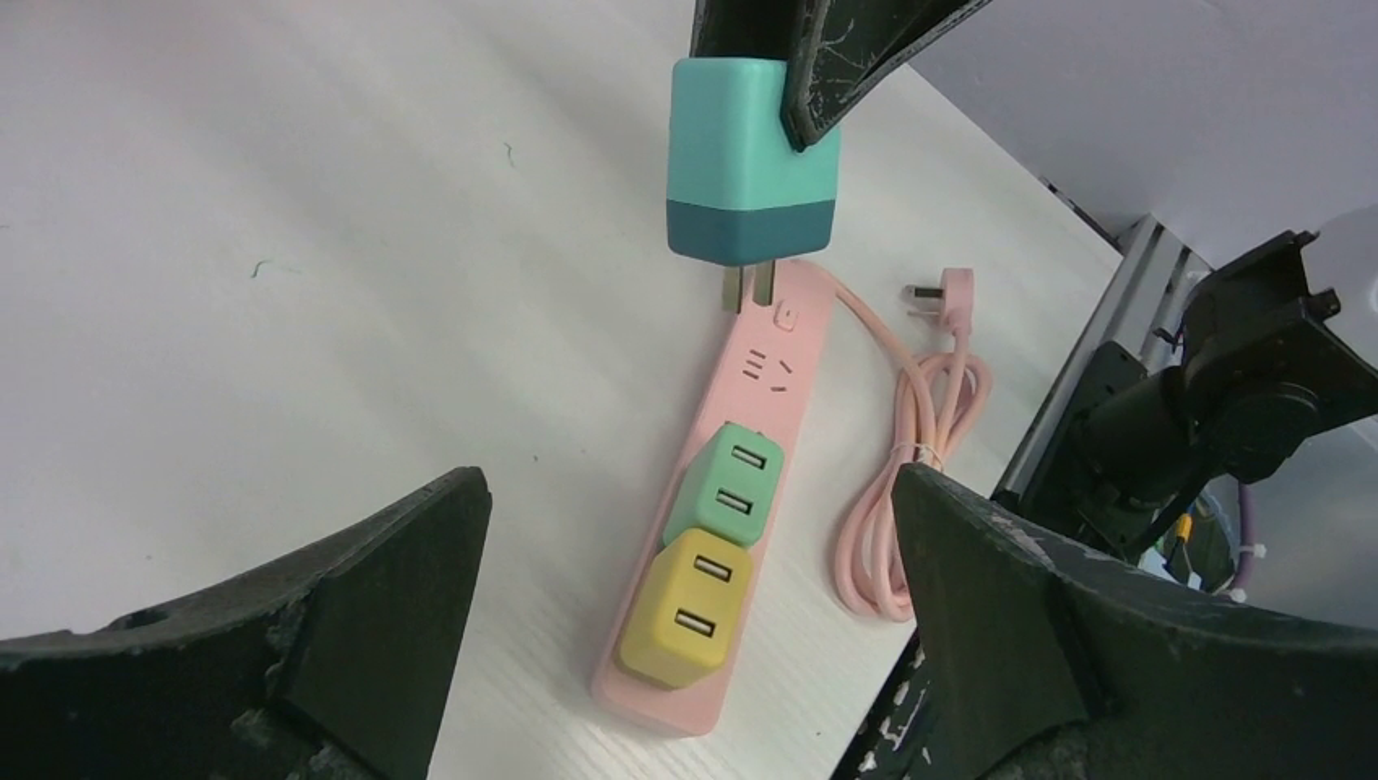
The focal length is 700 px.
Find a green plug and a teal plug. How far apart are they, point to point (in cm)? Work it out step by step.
Green plug: at (727, 483), depth: about 23.1 cm
Teal plug: at (751, 155), depth: about 15.5 cm
Offset across the image: about 8.2 cm
Depth offset = 23.1 - 15.5 = 7.6 cm
Distance = sqrt(offset across the image^2 + depth offset^2) = sqrt(8.2^2 + 7.6^2) = 11.2 cm
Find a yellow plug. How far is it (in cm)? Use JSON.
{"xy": [688, 610], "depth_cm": 20.7}
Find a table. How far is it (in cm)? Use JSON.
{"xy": [293, 246], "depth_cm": 29.4}
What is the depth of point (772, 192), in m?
0.162
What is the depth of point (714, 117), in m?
0.155
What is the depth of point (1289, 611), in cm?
42.5
